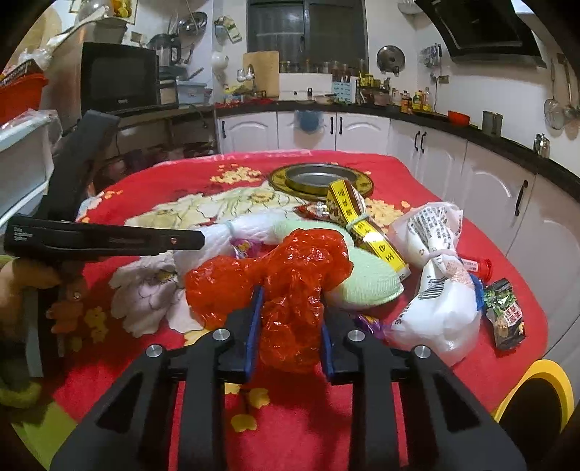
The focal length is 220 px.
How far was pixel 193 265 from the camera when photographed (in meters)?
0.195

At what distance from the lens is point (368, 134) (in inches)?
55.70

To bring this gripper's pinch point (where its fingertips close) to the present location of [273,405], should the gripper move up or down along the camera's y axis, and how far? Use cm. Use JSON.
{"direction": "down", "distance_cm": 7.0}

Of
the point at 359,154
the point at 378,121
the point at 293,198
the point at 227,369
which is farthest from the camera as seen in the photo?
the point at 378,121

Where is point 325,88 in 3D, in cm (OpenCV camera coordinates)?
(34.1, -136.3, 168.8)

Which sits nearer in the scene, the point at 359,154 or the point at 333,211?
the point at 333,211

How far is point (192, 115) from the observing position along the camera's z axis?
1303 mm

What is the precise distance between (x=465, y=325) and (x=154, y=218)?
0.378 m

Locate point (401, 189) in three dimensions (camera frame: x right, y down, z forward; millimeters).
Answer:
(217, -93, 383)

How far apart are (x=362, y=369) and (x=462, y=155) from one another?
3.509 ft

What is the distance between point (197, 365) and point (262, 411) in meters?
0.085

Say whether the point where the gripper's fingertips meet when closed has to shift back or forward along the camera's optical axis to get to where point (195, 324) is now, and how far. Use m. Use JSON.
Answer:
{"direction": "forward", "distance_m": 0.033}

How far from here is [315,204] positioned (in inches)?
11.63

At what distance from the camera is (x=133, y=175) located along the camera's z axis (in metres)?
0.520

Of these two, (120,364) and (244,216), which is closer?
(120,364)

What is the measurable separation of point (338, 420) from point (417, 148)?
1.383 m

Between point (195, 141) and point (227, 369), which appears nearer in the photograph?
point (227, 369)

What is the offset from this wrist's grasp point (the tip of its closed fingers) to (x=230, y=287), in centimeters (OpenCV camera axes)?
(-4.0, -0.3, 1.4)

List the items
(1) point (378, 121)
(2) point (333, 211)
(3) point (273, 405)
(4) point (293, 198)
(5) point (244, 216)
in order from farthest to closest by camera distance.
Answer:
(1) point (378, 121), (4) point (293, 198), (2) point (333, 211), (5) point (244, 216), (3) point (273, 405)

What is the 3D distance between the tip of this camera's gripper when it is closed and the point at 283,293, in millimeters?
28

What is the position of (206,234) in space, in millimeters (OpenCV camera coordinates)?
(-78, -3, 202)

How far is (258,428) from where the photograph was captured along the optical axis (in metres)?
0.097

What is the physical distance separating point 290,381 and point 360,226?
16.1 centimetres

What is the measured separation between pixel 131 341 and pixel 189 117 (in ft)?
5.341

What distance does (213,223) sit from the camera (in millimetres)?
282

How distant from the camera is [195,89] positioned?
3.506 feet

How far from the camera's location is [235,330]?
82 millimetres
